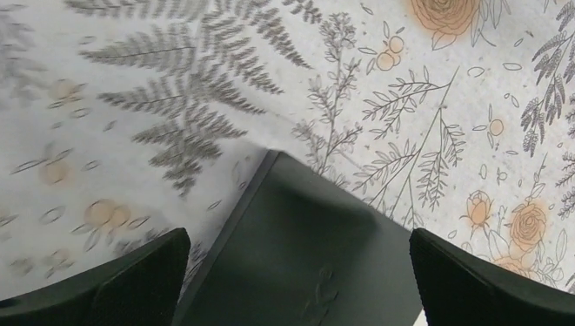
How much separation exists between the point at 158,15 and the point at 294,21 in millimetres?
59

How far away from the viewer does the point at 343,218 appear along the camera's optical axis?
0.160 meters

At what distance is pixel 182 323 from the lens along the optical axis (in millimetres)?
147

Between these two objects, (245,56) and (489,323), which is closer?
(489,323)

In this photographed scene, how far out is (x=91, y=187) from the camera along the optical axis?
0.161m

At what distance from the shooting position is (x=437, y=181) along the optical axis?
0.199m

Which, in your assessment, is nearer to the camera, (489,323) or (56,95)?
(489,323)

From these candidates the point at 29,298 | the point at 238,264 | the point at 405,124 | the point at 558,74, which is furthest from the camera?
the point at 558,74

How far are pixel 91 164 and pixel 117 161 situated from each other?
1.0 cm

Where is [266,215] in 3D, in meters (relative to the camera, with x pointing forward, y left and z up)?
(0.152, 0.008, -0.022)

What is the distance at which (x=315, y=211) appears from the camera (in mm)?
157

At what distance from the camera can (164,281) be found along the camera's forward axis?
12.2 cm

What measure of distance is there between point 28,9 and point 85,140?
0.053 metres

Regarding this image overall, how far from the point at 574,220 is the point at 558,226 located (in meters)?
0.014

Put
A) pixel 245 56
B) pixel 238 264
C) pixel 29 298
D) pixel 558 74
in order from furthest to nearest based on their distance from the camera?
pixel 558 74 > pixel 245 56 > pixel 238 264 > pixel 29 298

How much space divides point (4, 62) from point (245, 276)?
0.126 metres

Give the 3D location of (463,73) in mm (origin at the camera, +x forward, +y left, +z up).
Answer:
(198, -94, 48)

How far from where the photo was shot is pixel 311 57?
7.06 inches

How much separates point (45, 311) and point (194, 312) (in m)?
0.087

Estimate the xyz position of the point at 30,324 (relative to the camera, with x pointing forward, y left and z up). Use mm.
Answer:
(63, 43, -27)

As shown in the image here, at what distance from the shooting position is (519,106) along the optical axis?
0.208 meters

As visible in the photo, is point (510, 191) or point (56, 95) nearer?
point (56, 95)

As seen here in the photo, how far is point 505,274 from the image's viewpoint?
0.304 ft
